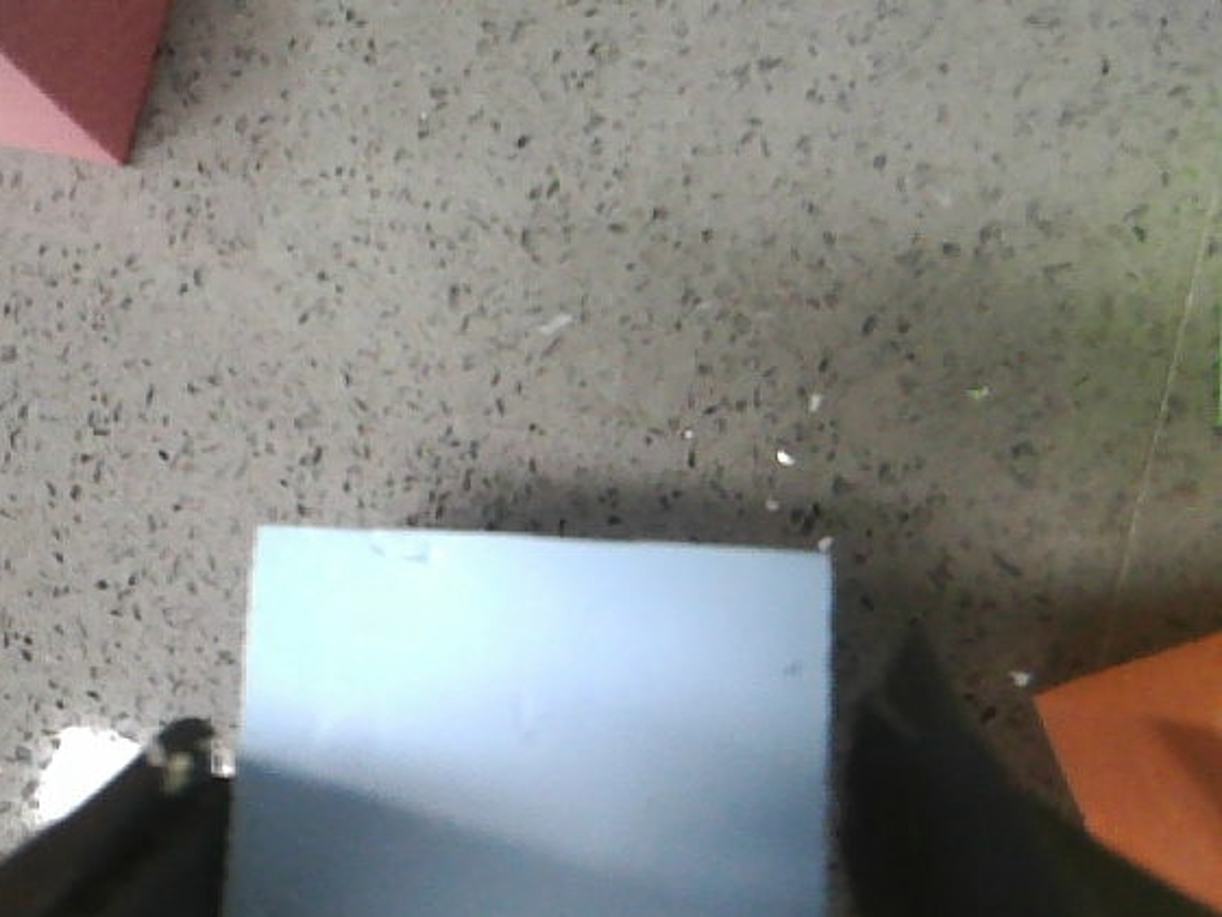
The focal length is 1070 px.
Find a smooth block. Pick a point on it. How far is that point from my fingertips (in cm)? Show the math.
Where the fingertips would meet: at (545, 791), depth ≈ 11.7 cm
Smooth block: at (532, 774), depth ≈ 10.8 cm
Ahead = object depth - fingertip depth = 10.8 - 11.7 = -0.9 cm
Right of the fingertips ≈ -0.2 cm
Down from the fingertips ≈ -0.4 cm
Distance = √(ahead² + right² + down²) = √((-0.9)² + (-0.2)² + (-0.4)²) = 1.0 cm
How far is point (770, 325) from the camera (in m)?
0.175
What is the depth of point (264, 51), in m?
0.190
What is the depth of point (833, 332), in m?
0.174
